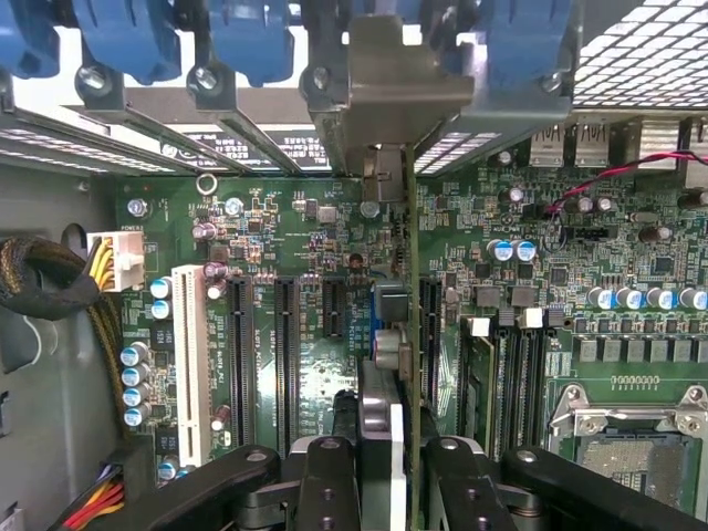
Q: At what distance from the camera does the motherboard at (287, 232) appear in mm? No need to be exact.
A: 188 mm
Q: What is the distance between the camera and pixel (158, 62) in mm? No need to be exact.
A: 68 mm
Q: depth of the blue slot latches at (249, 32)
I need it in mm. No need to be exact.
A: 64 mm
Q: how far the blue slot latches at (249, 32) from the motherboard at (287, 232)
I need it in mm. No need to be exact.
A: 125 mm
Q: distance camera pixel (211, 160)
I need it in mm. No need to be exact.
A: 154 mm
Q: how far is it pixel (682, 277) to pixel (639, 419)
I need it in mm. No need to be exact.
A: 65 mm
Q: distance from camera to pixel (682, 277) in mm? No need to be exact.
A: 190 mm
